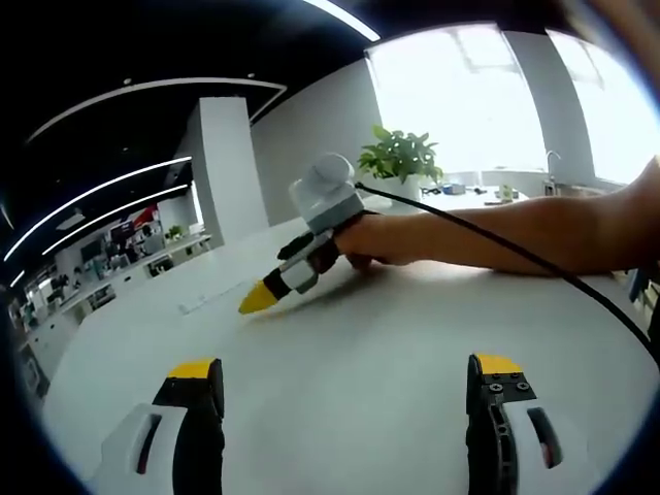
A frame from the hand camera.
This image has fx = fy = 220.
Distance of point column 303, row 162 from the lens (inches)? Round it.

approximately 106 inches

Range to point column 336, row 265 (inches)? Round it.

approximately 14 inches

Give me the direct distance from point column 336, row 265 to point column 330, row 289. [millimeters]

approximately 86 millimeters

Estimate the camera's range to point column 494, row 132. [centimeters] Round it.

approximately 145 centimeters

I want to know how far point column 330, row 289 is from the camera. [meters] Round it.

approximately 0.28 meters

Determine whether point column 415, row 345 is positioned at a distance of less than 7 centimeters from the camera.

nope

